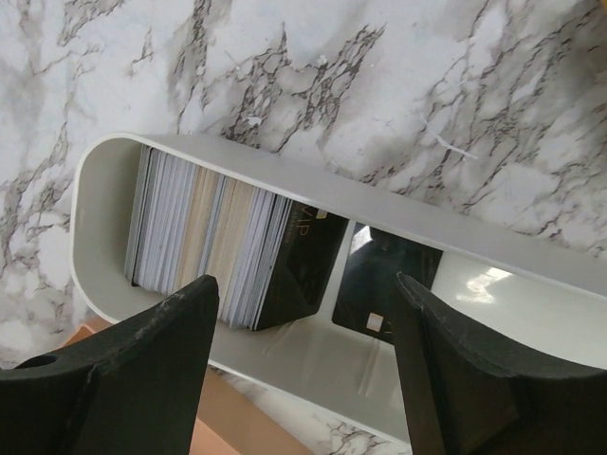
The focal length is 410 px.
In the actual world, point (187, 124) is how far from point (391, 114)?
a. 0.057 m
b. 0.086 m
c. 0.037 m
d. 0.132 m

d. 0.132 m

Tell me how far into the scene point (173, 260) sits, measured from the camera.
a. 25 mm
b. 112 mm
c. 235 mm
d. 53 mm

c. 235 mm

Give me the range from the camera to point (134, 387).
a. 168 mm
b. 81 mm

b. 81 mm

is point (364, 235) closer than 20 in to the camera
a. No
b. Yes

b. Yes

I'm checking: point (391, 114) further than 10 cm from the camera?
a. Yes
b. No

a. Yes

